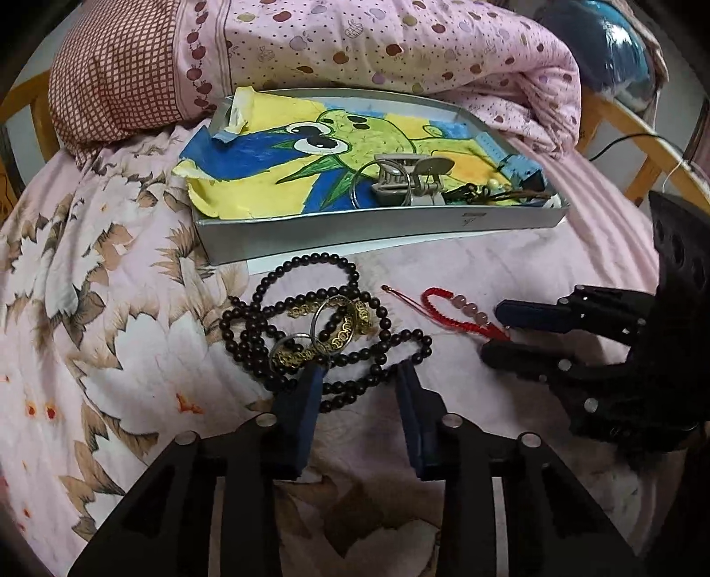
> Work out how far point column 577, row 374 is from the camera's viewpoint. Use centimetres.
9.0 cm
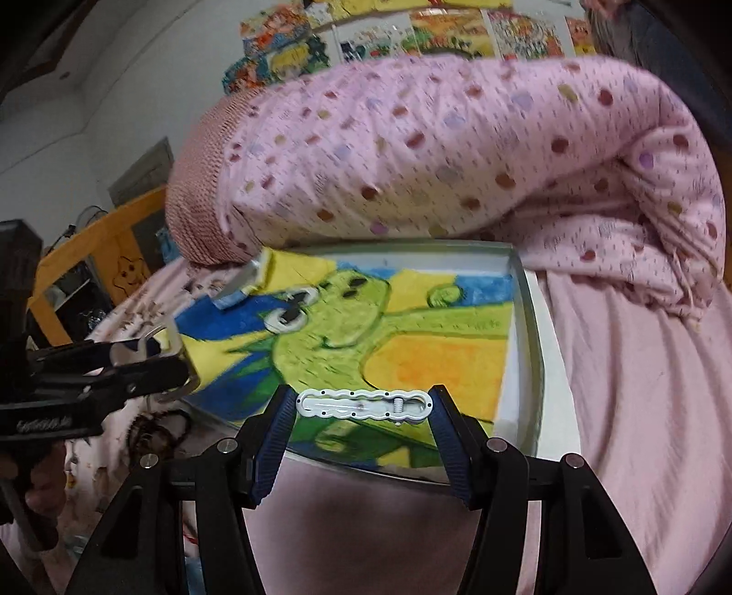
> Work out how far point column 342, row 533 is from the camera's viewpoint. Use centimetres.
12.4 cm
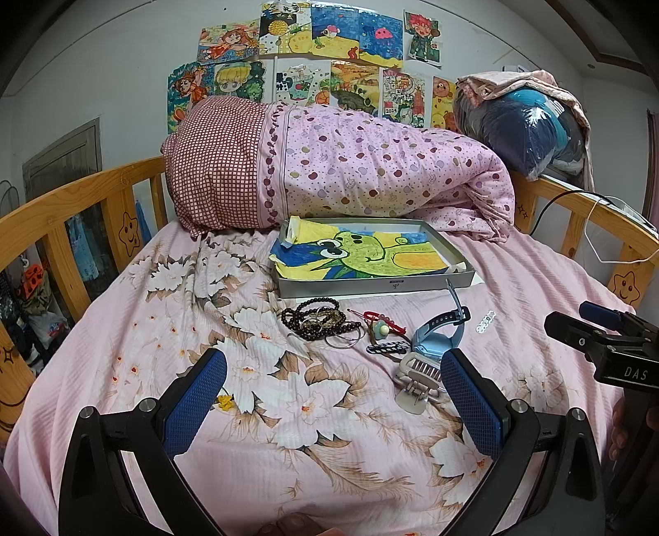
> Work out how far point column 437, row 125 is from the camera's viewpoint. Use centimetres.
116.1 cm
